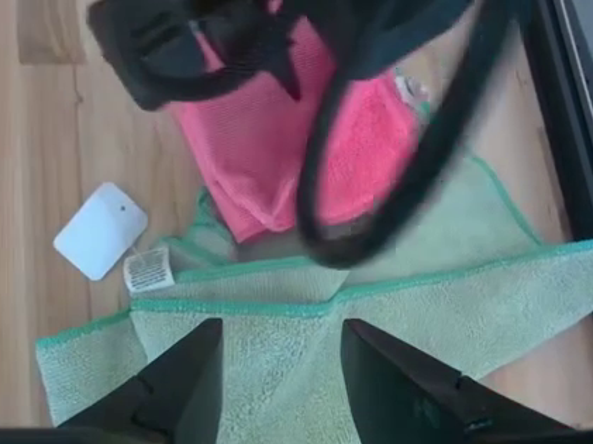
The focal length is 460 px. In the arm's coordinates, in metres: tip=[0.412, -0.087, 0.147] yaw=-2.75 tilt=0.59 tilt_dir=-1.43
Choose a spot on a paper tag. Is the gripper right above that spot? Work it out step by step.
Paper tag: pixel (148, 272)
Spot straight below the gripper: (214, 346)
Error right in the image ≈ -0.038 m
Error up in the image ≈ 0.037 m
Image right, in the arm's axes = (cos(yaw), sin(yaw)) = (cos(-2.75), sin(-2.75)) = (-0.924, -0.382)
Image up, in the arm's axes = (-sin(yaw), cos(yaw)) = (0.382, -0.924)
Move = error right · image right + error up · image up = -0.038 · (-0.924, -0.382) + 0.037 · (0.382, -0.924) = (0.049, -0.020) m
Goal = tip + move = (0.412, -0.087) + (0.049, -0.020) = (0.461, -0.107) m
Length of the move = √(0.049² + (-0.020)²) = 0.053 m
Lined up (within 0.02 m)? 0.053 ≥ 0.02, so no
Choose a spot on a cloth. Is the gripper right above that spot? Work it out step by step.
Cloth: pixel (245, 127)
Spot straight below the gripper: (214, 346)
Error right in the image ≈ 0.014 m
Error up in the image ≈ 0.125 m
Image right, in the arm's axes = (cos(yaw), sin(yaw)) = (cos(-2.75), sin(-2.75)) = (-0.924, -0.382)
Image up, in the arm's axes = (-sin(yaw), cos(yaw)) = (0.382, -0.924)
Move = error right · image right + error up · image up = 0.014 · (-0.924, -0.382) + 0.125 · (0.382, -0.924) = (0.035, -0.121) m
Goal = tip + move = (0.412, -0.087) + (0.035, -0.121) = (0.447, -0.208) m
Length of the move = √(0.035² + (-0.121)²) = 0.126 m
Lined up (within 0.02 m)? 0.126 ≥ 0.02, so no
